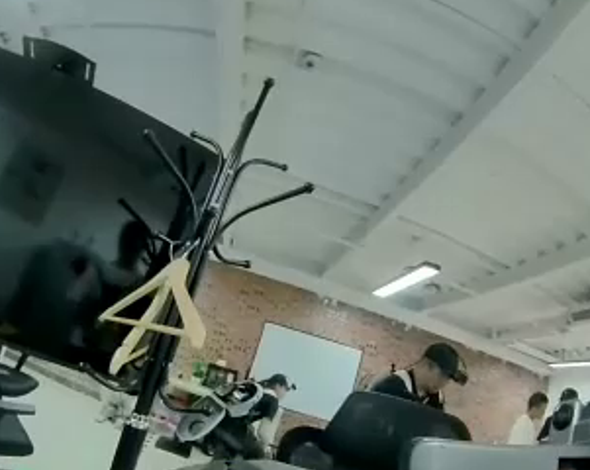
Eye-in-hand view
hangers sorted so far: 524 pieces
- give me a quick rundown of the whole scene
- It's a tilted view of an indoor workspace with a white beamed ceiling, a brick wall and a whiteboard. A black coat rack with light-coloured hangers stands in front of a large dark screen on the left. Several people are in the background, at least two of them wearing dark caps, and there's a dark chair back near the bottom.
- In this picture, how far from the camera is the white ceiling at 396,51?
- Approx. 5.5 ft.
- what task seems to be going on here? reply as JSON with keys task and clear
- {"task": "unclear, people in the background look busy with something out of view", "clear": false}
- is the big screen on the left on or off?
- looks off
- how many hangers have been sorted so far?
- 524 pieces
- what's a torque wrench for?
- It tightens a bolt or nut to a set torque so it's neither too loose nor overtightened.
